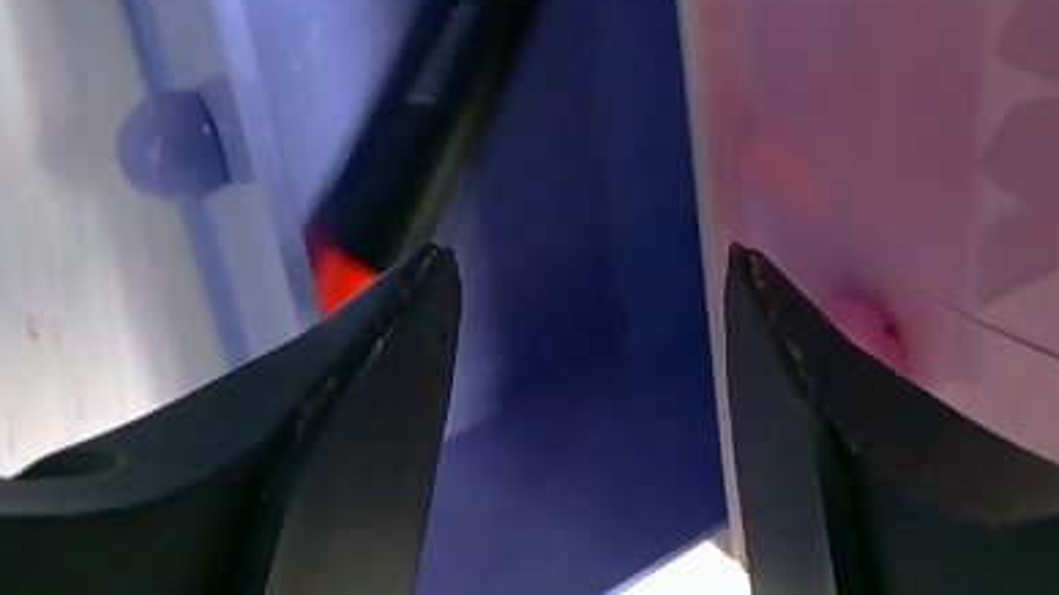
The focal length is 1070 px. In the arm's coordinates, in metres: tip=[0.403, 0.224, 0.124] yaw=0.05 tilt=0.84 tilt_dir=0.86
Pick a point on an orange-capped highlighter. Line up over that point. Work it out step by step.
Orange-capped highlighter: at (424, 132)
Going straight down, the gripper lands at: (306, 107)
Error right in the picture: about 0.021 m
Error up in the picture: about -0.006 m
Picture right, in the arm's axes = (cos(yaw), sin(yaw)) = (cos(0.05), sin(0.05)) = (0.999, 0.050)
Picture up, in the arm's axes = (-sin(yaw), cos(yaw)) = (-0.050, 0.999)
Move = error right * picture right + error up * picture up = 0.021 * (0.999, 0.050) + (-0.006) * (-0.050, 0.999) = (0.021, -0.005) m
Target = tip + move = (0.403, 0.224) + (0.021, -0.005) = (0.424, 0.219) m
Length of the move = sqrt(0.021^2 + (-0.005)^2) = 0.022 m
Lined up before the move (within 0.02 m)? 0.022 >= 0.02, so no
